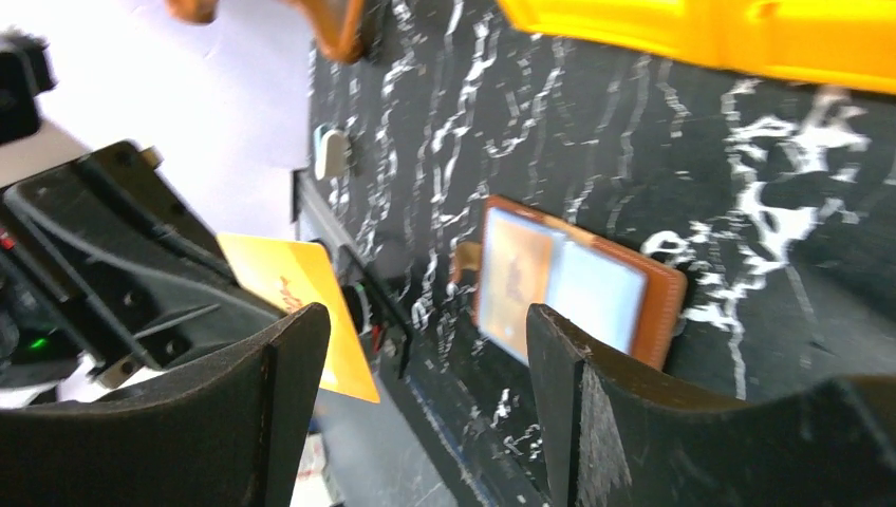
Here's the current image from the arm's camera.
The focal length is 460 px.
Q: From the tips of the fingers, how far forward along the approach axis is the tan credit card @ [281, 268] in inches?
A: 1.0 inches
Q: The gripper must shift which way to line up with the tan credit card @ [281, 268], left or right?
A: left
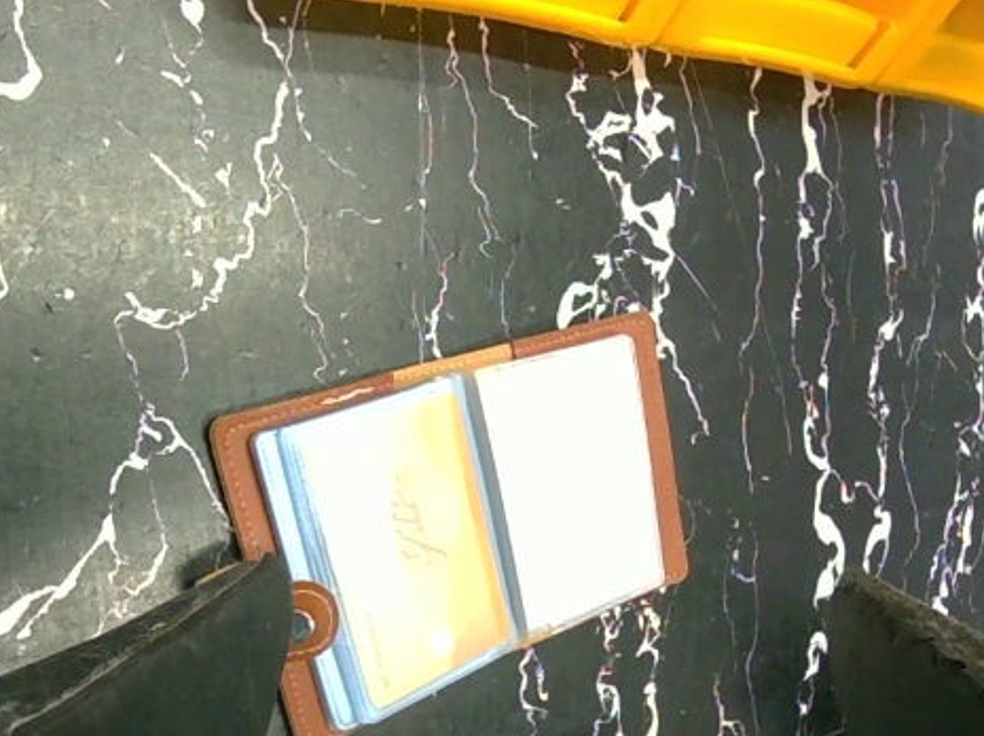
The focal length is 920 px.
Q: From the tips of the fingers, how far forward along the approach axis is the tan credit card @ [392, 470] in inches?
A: 3.8 inches
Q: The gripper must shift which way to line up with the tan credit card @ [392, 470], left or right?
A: left
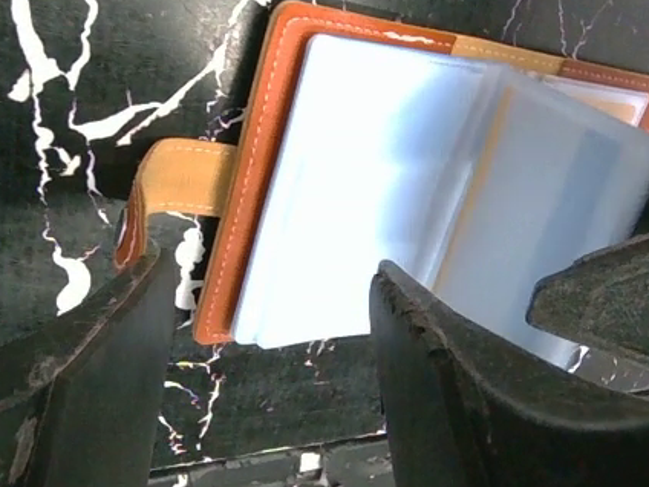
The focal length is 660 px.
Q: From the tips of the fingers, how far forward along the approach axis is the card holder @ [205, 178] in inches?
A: 1.5 inches
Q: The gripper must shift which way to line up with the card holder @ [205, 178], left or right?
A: left
